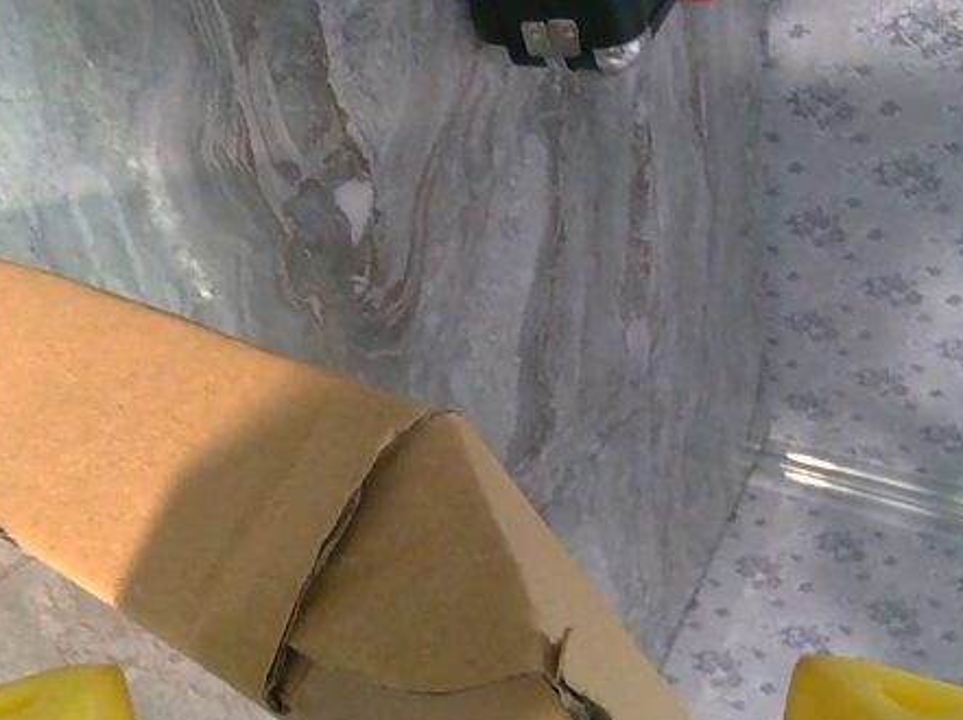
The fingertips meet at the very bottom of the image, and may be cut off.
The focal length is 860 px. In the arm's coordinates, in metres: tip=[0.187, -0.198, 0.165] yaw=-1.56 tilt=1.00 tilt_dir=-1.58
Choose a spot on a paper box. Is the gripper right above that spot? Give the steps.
Paper box: pixel (311, 531)
Spot straight below the gripper: (452, 707)
Gap right in the image ≈ 0.002 m
Gap up in the image ≈ 0.015 m
Image right, in the arm's axes = (cos(yaw), sin(yaw)) = (cos(-1.56), sin(-1.56)) = (0.011, -1.000)
Image up, in the arm's axes = (-sin(yaw), cos(yaw)) = (1.000, 0.011)
Move = gap right × image right + gap up × image up = 0.002 × (0.011, -1.000) + 0.015 × (1.000, 0.011) = (0.015, -0.002) m
Target = tip + move = (0.187, -0.198) + (0.015, -0.002) = (0.202, -0.200) m
Distance to move = √(0.015² + (-0.002)²) = 0.015 m
Lined up (within 0.02 m)? 0.015 < 0.02, so yes
